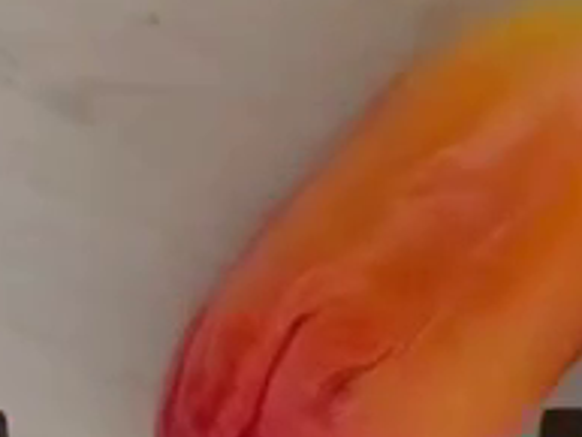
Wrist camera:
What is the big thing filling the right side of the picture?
A red, orange and yellow oblong object, possibly a fruit
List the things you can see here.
A red-orange-yellow oblong object, a pale grey surface, and small black shapes at the bottom corners.
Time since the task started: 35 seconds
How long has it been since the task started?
It has been 35 seconds since the task started.
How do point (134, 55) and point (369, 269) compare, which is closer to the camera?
point (369, 269)
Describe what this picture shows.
A blurry close-up shows a long, rounded object shading from red through orange to yellow, against a plain pale grey surface, with small dark shapes at the bottom corners.
